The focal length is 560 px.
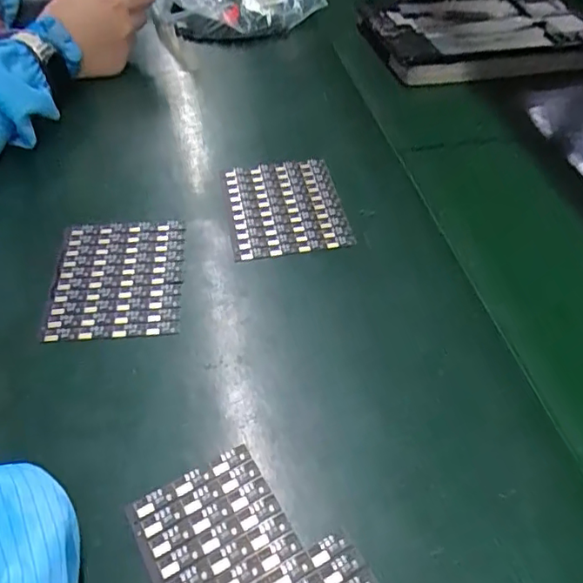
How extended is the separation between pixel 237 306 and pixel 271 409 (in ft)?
0.244

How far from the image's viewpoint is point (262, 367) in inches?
12.53

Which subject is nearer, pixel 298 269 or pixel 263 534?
pixel 263 534

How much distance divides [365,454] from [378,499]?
0.94 inches

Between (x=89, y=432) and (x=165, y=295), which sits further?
(x=165, y=295)

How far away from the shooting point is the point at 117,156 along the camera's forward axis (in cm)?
46.4

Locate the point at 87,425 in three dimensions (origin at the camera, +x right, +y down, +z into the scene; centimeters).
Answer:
(-10.8, 7.1, 29.4)

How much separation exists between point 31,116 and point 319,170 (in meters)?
0.235

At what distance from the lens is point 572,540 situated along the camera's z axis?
0.848ft

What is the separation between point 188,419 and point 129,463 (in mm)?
36

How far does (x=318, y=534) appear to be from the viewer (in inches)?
10.11

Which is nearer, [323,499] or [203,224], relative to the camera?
[323,499]

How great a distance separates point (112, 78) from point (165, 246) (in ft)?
0.901

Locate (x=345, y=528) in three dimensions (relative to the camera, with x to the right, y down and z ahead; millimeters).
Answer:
(25, 110, 259)

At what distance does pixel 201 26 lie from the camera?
1.944 ft

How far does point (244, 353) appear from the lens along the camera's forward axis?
0.322 metres

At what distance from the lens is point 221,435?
11.35 inches

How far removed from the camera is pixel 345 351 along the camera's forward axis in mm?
325

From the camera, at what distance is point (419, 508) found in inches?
10.52

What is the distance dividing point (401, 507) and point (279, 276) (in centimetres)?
16.3

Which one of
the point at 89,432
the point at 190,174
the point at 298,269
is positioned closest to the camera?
the point at 89,432

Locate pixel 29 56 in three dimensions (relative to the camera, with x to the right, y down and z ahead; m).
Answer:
(-0.218, -0.195, 0.463)

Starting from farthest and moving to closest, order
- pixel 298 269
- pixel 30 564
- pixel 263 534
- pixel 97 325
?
pixel 298 269
pixel 97 325
pixel 263 534
pixel 30 564
